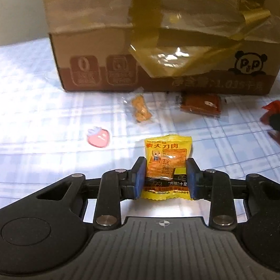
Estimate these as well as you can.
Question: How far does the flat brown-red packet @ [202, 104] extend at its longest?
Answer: 50 millimeters

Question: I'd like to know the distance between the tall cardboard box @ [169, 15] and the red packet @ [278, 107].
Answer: 171 millimeters

